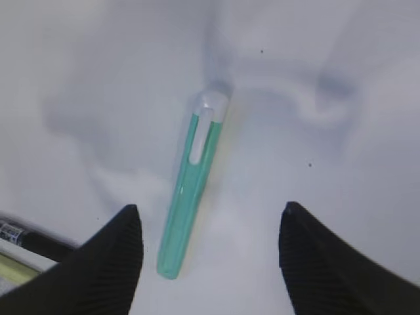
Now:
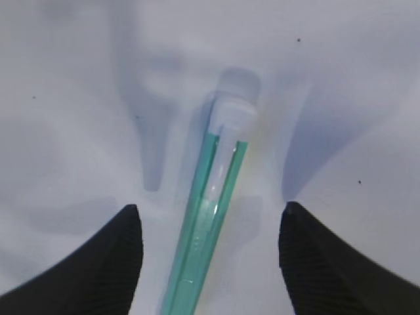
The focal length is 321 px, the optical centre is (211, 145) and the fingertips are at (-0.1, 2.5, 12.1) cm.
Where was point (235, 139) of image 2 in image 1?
[212, 118]
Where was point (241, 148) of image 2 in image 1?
[216, 128]
